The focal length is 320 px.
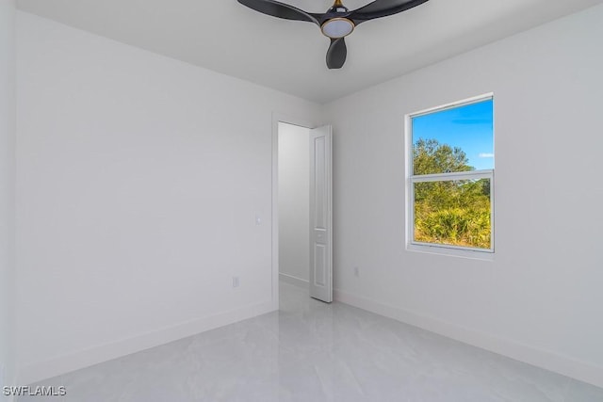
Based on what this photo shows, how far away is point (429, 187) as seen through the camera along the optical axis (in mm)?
3303

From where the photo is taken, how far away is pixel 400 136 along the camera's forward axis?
3447 millimetres

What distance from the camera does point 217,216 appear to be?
131 inches

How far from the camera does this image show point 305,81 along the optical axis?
356cm

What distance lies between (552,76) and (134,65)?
3.44m

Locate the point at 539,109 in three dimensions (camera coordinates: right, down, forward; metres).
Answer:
(1.88, -0.72, 2.49)

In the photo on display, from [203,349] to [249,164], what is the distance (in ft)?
6.35

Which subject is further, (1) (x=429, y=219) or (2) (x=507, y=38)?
(1) (x=429, y=219)

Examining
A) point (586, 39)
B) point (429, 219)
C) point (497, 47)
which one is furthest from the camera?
point (429, 219)

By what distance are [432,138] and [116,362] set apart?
11.7 feet

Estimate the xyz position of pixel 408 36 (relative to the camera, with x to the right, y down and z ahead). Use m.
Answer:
(0.88, -1.36, 2.60)

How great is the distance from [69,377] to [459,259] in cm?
333

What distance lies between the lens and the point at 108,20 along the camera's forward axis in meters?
2.39

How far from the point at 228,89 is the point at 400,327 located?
3.10 metres

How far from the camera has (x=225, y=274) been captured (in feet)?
11.1

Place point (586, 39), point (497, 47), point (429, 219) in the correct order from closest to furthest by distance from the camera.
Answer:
point (586, 39) → point (497, 47) → point (429, 219)

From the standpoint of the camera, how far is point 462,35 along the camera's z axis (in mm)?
2600

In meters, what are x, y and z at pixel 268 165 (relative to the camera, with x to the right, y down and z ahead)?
(-0.39, -0.43, 3.78)

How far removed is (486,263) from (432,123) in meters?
1.49

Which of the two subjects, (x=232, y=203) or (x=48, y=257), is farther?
(x=232, y=203)

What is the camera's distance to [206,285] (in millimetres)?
3221

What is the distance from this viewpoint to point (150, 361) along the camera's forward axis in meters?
2.54
